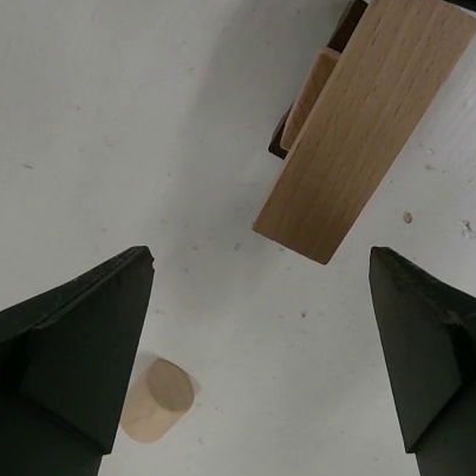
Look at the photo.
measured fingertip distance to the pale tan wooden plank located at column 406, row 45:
3.0 inches.
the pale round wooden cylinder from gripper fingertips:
4.7 inches.
